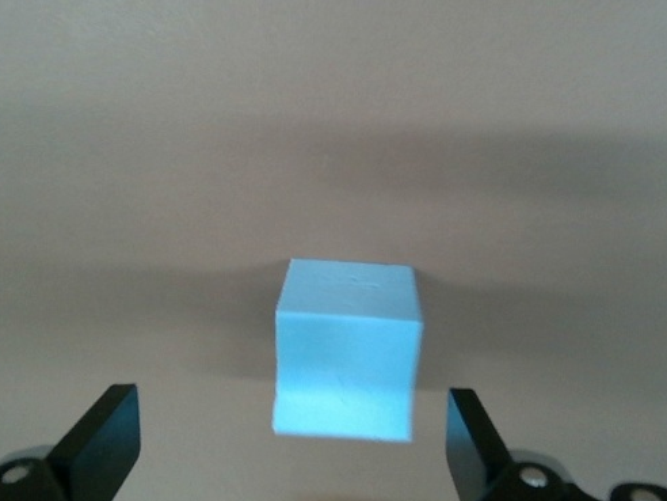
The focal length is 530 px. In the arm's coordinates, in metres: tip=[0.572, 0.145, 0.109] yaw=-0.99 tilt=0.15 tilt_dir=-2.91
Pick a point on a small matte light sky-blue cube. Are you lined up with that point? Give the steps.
Small matte light sky-blue cube: at (349, 321)
Spot straight below the gripper: (312, 319)
Gap right in the image ≈ 0.015 m
Gap up in the image ≈ 0.000 m
Image right, in the arm's axes = (cos(yaw), sin(yaw)) = (cos(-0.99), sin(-0.99)) = (0.549, -0.836)
Image up, in the arm's axes = (-sin(yaw), cos(yaw)) = (0.836, 0.549)
Move = gap right × image right + gap up × image up = 0.015 × (0.549, -0.836) + 0.000 × (0.836, 0.549) = (0.008, -0.013) m
New position = tip + move = (0.572, 0.145) + (0.008, -0.013) = (0.580, 0.132) m
Distance to move = √(0.008² + (-0.013)²) = 0.015 m
Lined up (within 0.02 m)? 0.015 < 0.02, so yes
